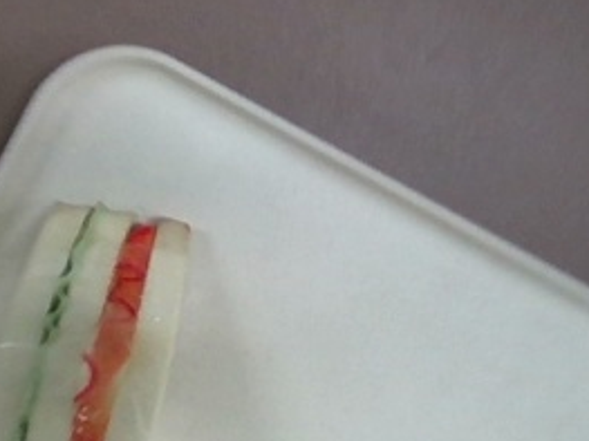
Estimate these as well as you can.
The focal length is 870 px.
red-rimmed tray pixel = red-rimmed tray not found
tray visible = yes
